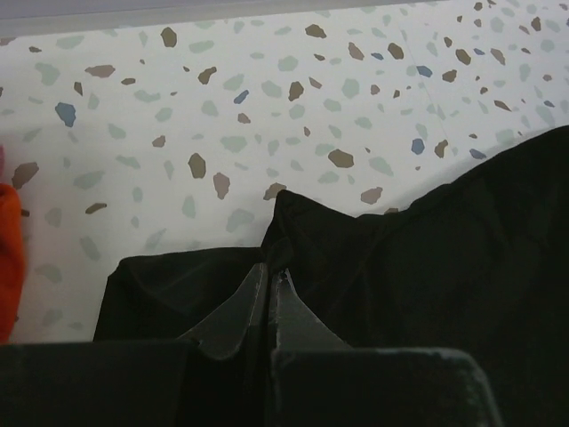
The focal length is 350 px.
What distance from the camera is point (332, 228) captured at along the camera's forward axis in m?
0.24

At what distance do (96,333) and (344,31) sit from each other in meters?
0.32

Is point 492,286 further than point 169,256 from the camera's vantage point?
Yes

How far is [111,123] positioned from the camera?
0.26 metres

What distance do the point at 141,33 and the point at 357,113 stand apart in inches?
7.51

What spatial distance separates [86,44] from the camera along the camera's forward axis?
0.27 metres

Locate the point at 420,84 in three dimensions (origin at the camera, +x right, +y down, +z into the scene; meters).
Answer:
(0.119, -0.120, 0.315)

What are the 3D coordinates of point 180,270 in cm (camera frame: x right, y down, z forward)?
(-6.7, 3.3, 21.2)

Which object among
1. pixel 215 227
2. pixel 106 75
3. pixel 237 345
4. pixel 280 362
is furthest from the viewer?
pixel 106 75

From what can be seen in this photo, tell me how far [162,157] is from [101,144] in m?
0.04

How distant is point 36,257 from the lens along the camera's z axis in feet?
0.72

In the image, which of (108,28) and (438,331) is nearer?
(438,331)

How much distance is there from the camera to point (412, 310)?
243mm

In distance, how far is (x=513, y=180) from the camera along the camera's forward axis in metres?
0.29

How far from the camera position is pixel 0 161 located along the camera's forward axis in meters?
0.23

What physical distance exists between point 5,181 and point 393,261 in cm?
27.3

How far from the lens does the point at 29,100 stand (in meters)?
0.25
